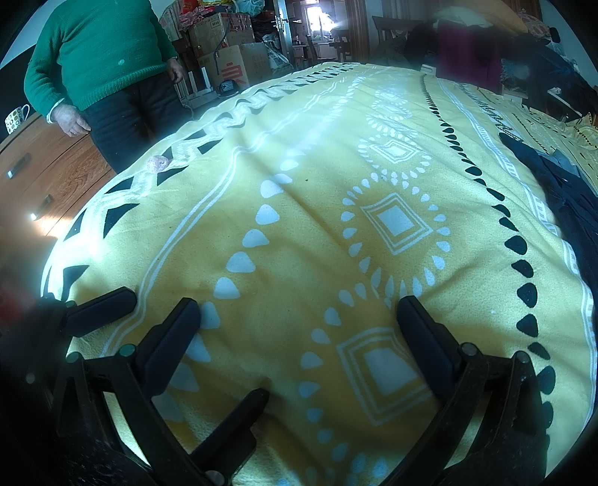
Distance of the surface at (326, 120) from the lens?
73.7 cm
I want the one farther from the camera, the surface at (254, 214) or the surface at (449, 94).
the surface at (449, 94)
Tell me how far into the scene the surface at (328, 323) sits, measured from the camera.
25.8 cm
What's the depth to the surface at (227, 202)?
45.2 cm
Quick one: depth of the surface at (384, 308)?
27.0 cm
